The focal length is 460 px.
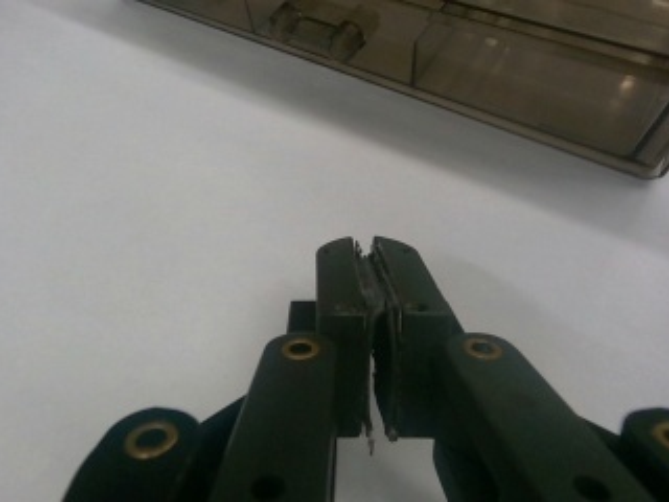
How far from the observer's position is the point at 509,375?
2.46 inches

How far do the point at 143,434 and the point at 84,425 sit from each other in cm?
8.3

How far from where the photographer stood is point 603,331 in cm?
11.8

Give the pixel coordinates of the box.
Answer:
[511, 72]

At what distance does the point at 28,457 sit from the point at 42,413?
0.011m

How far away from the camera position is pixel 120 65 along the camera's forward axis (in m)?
0.190

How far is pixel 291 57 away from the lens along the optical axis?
0.591 feet

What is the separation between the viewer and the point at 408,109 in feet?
0.526

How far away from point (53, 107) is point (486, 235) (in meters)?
0.176

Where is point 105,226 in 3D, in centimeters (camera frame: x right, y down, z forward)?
(-7.7, -0.8, 15.1)

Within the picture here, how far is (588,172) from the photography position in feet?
0.462

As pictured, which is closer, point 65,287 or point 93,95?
point 65,287

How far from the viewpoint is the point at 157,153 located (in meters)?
0.164

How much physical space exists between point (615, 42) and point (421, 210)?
6.4 cm

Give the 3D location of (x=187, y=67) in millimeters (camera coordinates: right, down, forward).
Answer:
(-60, -75, 184)

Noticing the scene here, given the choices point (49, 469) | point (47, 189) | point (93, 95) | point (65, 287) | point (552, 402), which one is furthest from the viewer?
point (93, 95)

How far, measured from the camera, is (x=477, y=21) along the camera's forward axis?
12.8 centimetres

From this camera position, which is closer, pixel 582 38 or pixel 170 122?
pixel 582 38
